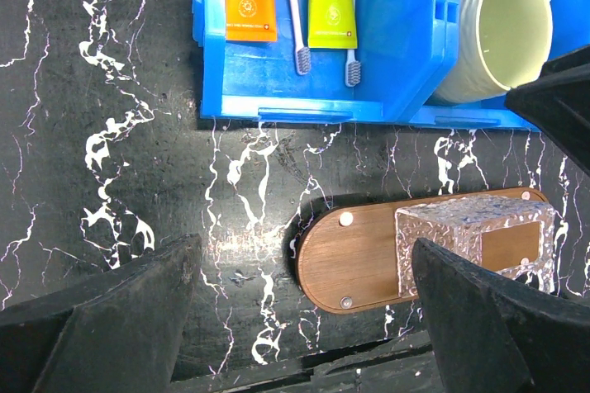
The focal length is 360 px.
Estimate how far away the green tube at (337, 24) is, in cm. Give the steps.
True size: about 4.1 cm
Opposite edges: (309, 24), (355, 24)
Size in the image = 355 - 309 = 46 px
Distance = focal length * true size / size in the image = 360 * 4.1 / 46 = 32.1 cm
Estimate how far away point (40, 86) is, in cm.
25.5
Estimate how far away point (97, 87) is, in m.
0.27
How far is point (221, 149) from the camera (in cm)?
30.3
